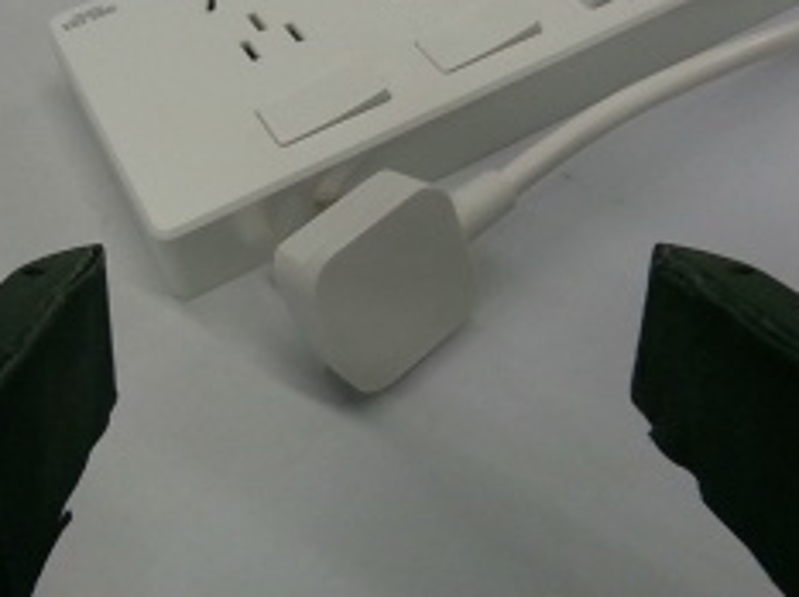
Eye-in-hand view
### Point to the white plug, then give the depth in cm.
[375, 279], 14.4 cm

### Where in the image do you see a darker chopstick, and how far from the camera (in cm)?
darker chopstick not visible

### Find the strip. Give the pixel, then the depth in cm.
[440, 18], 19.1 cm

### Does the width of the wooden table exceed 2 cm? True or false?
not in this picture

